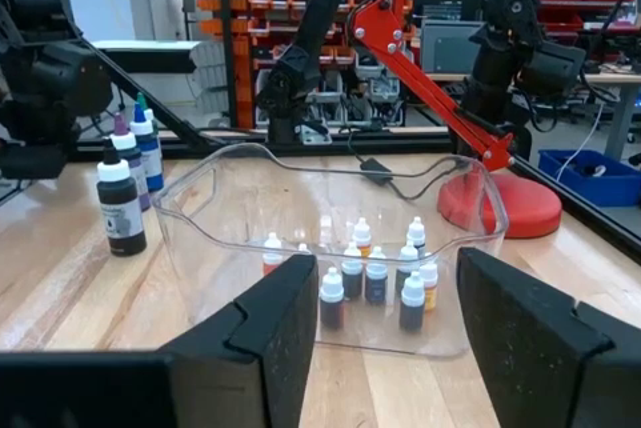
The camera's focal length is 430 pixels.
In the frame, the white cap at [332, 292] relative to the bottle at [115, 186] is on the right.
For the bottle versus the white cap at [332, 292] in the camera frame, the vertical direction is up.
